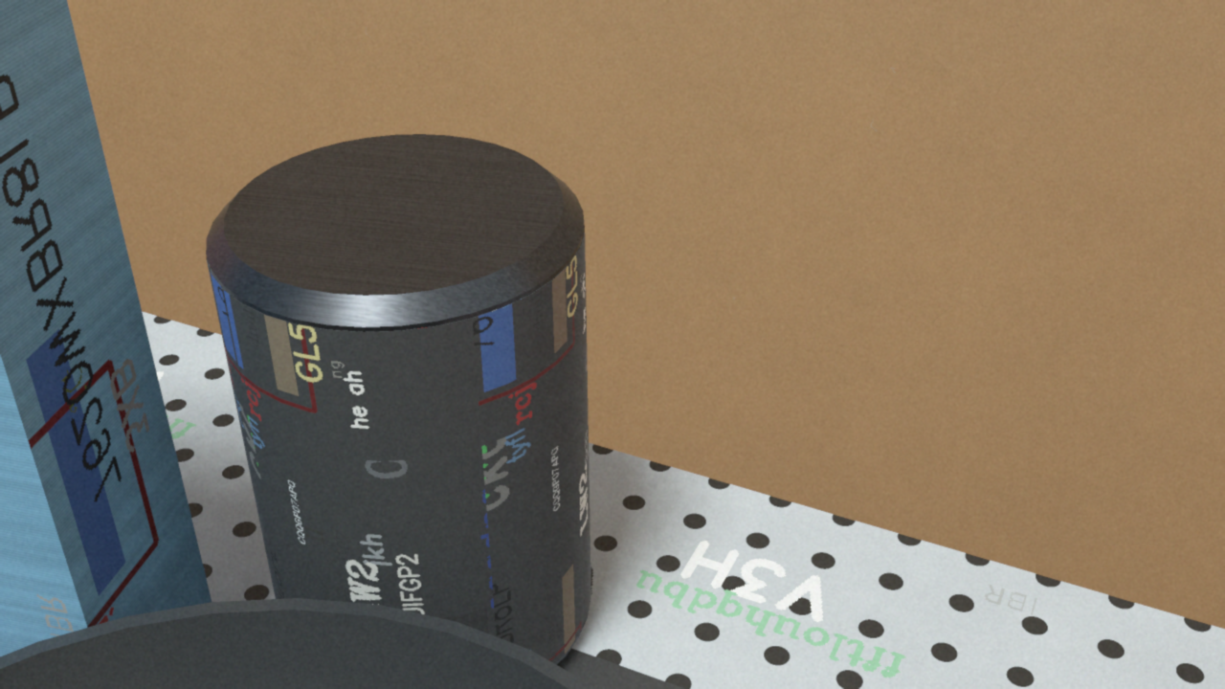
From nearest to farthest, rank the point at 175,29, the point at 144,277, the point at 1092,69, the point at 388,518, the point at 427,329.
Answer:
the point at 427,329 → the point at 388,518 → the point at 1092,69 → the point at 175,29 → the point at 144,277

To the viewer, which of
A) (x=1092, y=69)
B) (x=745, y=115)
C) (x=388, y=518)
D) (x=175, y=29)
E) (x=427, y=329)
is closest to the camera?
(x=427, y=329)

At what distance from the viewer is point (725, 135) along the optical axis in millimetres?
549

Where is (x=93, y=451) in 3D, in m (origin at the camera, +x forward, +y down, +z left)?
(0.242, 0.019, 0.095)

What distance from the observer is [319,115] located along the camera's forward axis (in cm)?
64.0

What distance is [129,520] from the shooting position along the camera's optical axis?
0.26 m

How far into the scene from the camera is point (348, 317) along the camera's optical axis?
0.23 m

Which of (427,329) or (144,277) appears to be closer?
(427,329)

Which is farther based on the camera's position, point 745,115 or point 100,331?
point 745,115

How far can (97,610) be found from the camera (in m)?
0.25

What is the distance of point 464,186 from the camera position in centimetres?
26.8

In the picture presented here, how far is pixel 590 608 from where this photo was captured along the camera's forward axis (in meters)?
0.32

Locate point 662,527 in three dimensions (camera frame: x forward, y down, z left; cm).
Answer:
(34.6, 4.8, -1.3)

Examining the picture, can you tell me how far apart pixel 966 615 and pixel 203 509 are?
19.8 centimetres

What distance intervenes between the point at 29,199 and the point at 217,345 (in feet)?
0.67

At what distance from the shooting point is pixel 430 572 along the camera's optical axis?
0.874 ft

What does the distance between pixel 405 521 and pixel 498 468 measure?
2.1 centimetres

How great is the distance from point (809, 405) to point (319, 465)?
378 mm

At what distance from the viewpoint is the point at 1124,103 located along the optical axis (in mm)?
473

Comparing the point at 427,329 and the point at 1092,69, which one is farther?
the point at 1092,69

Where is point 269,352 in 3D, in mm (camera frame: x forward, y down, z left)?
(243, 1, 63)

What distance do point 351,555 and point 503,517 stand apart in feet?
0.10

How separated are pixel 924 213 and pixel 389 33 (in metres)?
0.25
